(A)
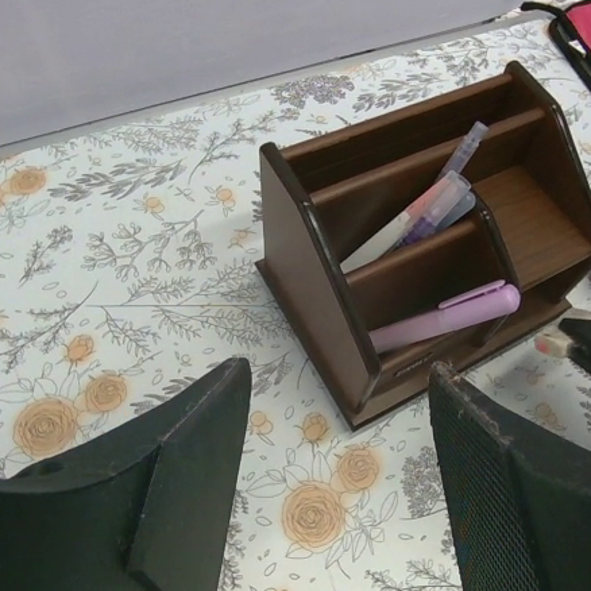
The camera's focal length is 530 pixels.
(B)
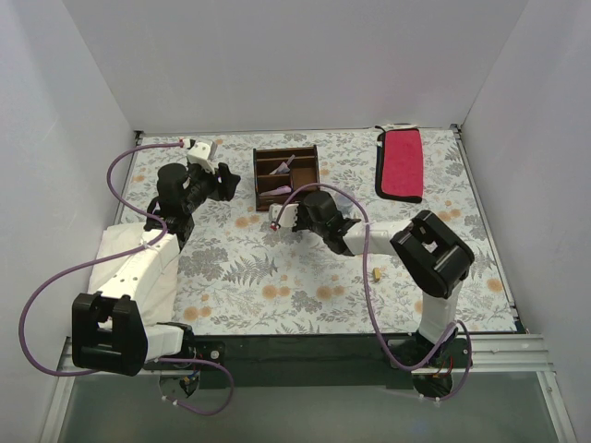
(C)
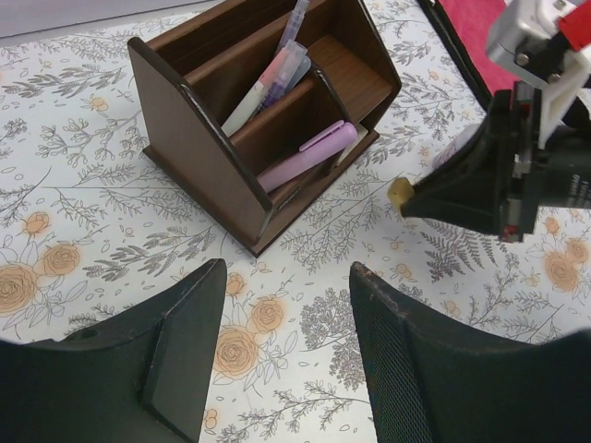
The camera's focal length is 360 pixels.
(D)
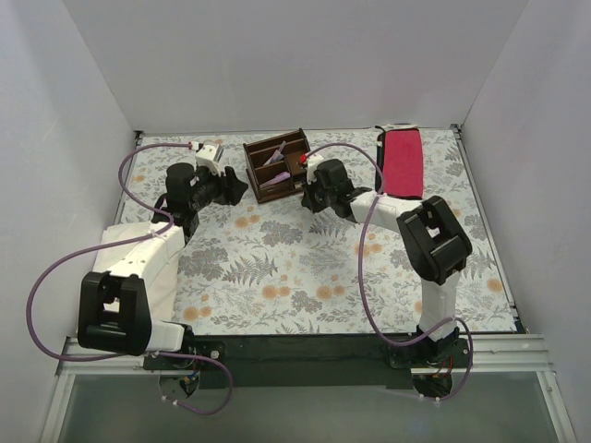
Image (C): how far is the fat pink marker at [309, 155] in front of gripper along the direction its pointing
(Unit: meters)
approx. 0.143 metres
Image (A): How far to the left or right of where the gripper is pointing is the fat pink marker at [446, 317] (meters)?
right: 0.063 metres
